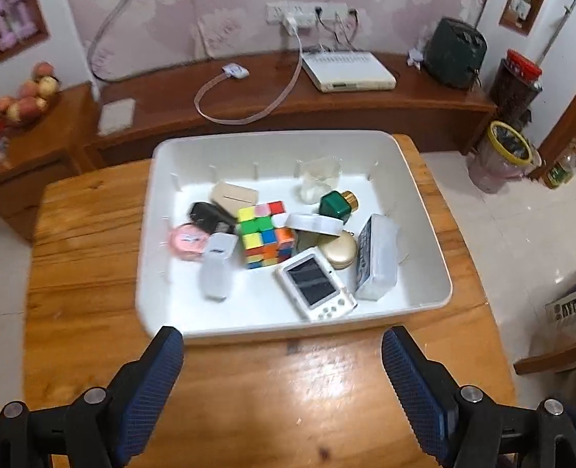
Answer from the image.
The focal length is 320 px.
Could you tell me how far apart the white bin near [427, 233] and the wooden table near [258, 422] really are? Measure in centimeters. Return JSON. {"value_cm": 27.7}
distance camera the wooden table near [258, 422]
Measure in centimeters. Return JSON. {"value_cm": 28.7}
Camera distance of the white bin near [427, 233]? Measure in centimeters. Return JSON. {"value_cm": 33.1}
Is the point at [525, 158] located more distant from the camera compared to the point at [433, 206]? Return JSON. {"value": true}
Which of the two, the point at [504, 261] or the point at [457, 27], is further from the camera? Return JSON. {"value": "point at [504, 261]"}
Can you tell how far the point at [272, 32] is from the camera? Measure in centimeters. Return JSON. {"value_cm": 109.1}
